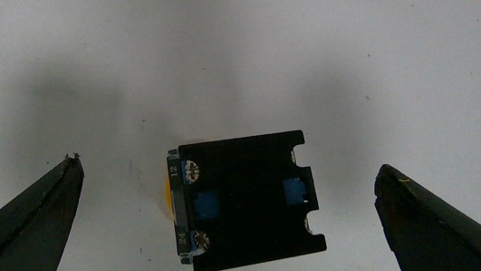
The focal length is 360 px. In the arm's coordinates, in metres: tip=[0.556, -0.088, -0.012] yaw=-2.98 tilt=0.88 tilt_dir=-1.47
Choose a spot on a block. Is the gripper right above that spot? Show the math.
Block: at (250, 200)
Spot straight below the gripper: (223, 160)
Offset right in the picture ≈ 0.005 m
Offset up in the picture ≈ -0.012 m
Picture right, in the arm's axes = (cos(yaw), sin(yaw)) = (cos(-2.98), sin(-2.98)) = (-0.987, -0.161)
Picture up, in the arm's axes = (-sin(yaw), cos(yaw)) = (0.161, -0.987)
Move = offset right × picture right + offset up × picture up = 0.005 × (-0.987, -0.161) + (-0.012) × (0.161, -0.987) = (-0.007, 0.011) m
Goal = tip + move = (0.556, -0.088) + (-0.007, 0.011) = (0.549, -0.077) m
Length of the move = √((-0.007)² + 0.011²) = 0.013 m
Lined up (within 0.02 m)? 0.013 < 0.02, so yes
